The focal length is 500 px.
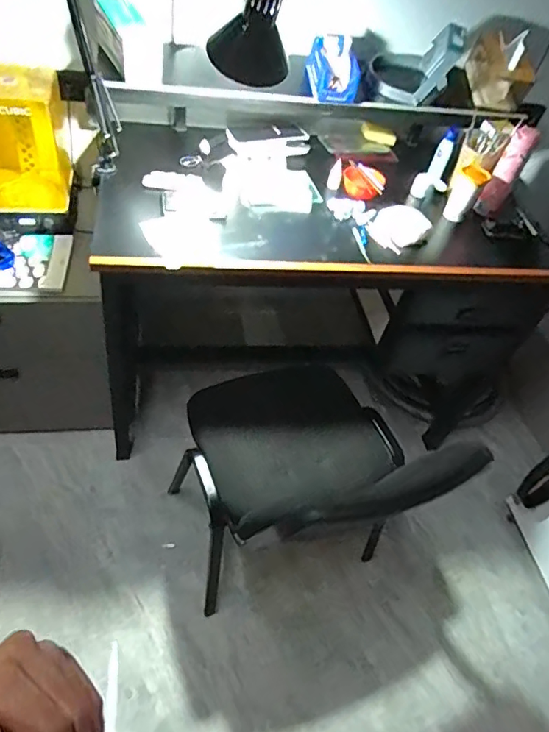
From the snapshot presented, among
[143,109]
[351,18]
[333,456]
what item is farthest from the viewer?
[351,18]

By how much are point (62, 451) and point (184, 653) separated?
728 mm

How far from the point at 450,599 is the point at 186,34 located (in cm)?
176.8

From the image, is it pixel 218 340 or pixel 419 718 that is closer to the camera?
pixel 419 718

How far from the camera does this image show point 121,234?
48.92 inches

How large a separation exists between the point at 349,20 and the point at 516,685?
1995mm

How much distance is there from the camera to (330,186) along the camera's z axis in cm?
136.5

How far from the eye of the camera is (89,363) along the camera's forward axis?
1453 millimetres

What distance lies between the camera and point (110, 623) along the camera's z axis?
130.6 cm

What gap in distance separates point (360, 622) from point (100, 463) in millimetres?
926

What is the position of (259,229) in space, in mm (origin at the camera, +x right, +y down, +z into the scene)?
(-42, -338, 1234)

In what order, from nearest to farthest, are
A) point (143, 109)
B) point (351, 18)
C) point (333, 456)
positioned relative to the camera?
point (333, 456)
point (143, 109)
point (351, 18)

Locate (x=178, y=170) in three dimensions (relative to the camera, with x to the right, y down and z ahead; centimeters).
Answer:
(-26.0, -52.2, 131.7)

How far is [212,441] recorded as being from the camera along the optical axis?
1.232m

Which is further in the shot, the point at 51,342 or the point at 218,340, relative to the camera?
the point at 218,340

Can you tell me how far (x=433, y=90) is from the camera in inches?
52.60

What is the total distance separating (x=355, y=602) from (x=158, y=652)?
576 millimetres

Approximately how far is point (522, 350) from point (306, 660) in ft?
4.117

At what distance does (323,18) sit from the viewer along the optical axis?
155.6 centimetres

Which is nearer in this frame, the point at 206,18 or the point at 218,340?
the point at 206,18

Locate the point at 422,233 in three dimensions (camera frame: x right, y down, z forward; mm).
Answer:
(358, -324, 1257)

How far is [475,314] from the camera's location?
1320 mm

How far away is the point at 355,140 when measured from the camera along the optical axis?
1537 mm
